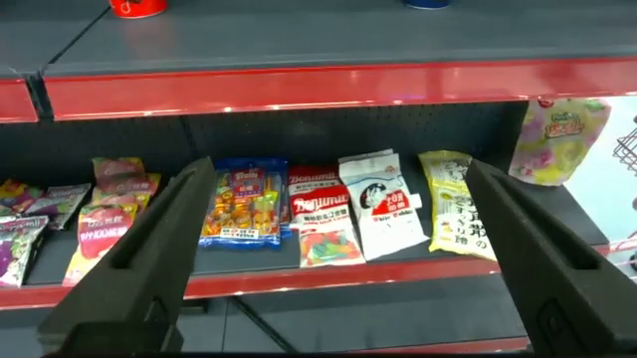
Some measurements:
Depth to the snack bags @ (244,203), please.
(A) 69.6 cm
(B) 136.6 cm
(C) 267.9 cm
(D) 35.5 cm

(A) 69.6 cm

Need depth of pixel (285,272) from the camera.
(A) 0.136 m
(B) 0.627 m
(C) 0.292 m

(B) 0.627 m

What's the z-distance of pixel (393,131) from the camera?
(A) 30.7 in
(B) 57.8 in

(A) 30.7 in

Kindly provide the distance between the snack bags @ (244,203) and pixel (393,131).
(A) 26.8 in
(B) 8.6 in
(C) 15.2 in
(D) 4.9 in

(C) 15.2 in

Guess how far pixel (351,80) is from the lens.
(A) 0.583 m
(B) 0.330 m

(B) 0.330 m

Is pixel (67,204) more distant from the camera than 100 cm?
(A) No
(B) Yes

(A) No

